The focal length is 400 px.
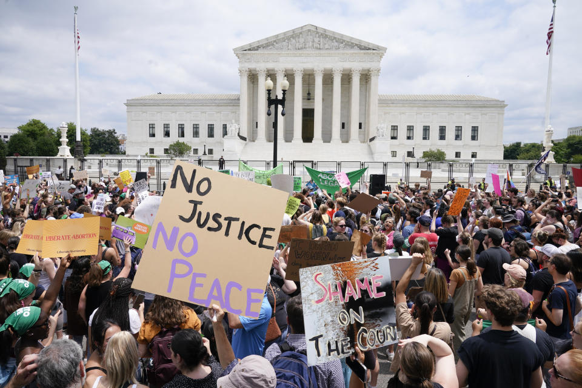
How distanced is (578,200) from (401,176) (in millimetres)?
24059

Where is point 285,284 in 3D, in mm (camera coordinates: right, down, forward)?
(-65, 1020, 4586)

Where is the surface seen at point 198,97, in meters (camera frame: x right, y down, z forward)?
(-14.55, -15.12, 63.69)

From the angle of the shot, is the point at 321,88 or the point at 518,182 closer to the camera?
the point at 518,182

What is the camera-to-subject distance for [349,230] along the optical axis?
8023 mm

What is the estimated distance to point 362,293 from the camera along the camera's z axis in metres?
3.19

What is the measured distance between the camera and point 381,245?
222 inches

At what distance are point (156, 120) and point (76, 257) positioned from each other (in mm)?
62568

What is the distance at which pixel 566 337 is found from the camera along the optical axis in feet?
14.1

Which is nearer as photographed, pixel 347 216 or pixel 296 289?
pixel 296 289

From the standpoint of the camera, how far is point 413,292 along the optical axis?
15.5ft

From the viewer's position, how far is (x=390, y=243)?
711 cm

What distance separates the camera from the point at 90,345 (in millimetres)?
3865

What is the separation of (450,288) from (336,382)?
257 cm

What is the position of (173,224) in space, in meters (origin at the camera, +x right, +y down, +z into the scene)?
(-0.98, 0.25, 3.37)

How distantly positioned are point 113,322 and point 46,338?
0.75 m

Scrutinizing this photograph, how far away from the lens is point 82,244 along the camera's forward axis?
16.1 feet

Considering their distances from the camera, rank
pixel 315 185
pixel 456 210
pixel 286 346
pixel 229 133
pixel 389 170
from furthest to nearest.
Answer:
pixel 229 133 → pixel 389 170 → pixel 315 185 → pixel 456 210 → pixel 286 346

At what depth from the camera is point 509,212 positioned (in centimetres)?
881

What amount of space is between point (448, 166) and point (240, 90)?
30.6 meters

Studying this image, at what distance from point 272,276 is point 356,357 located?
6.36ft

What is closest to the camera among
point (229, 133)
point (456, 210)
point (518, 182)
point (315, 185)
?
point (456, 210)

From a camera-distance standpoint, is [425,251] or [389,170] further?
[389,170]
